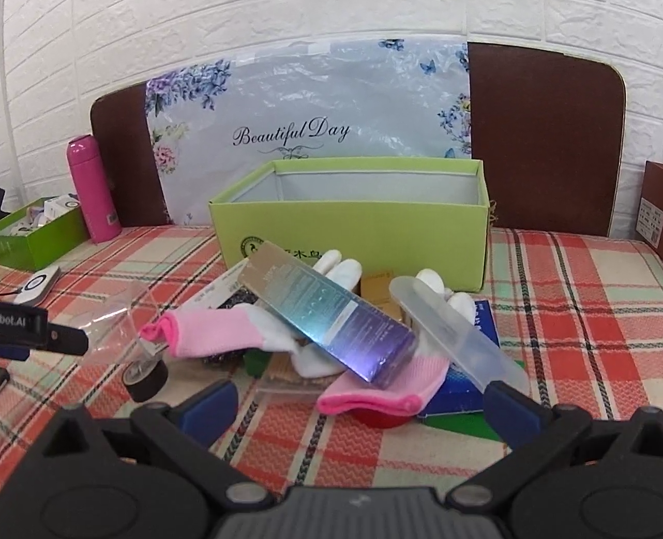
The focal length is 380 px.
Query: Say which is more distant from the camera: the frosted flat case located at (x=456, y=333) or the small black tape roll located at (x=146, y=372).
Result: The small black tape roll
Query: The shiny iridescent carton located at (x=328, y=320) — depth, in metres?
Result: 0.236 m
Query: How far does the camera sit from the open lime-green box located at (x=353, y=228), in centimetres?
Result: 34.5 cm
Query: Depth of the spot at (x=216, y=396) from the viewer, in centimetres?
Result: 11.4 cm
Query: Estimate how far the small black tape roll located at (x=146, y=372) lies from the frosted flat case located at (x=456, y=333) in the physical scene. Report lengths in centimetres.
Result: 23.2 cm
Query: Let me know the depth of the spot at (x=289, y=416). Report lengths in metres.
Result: 0.244 m
